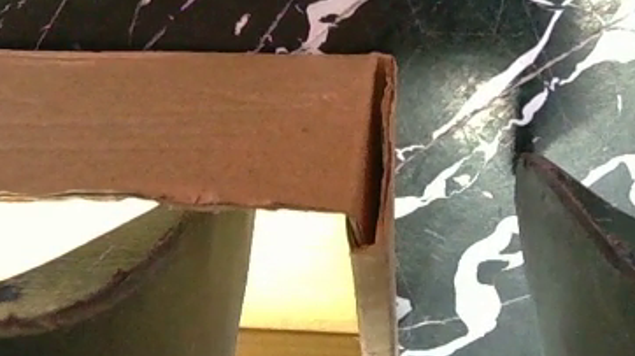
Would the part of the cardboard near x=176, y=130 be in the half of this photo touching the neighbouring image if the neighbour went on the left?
yes
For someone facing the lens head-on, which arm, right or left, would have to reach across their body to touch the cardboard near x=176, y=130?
left
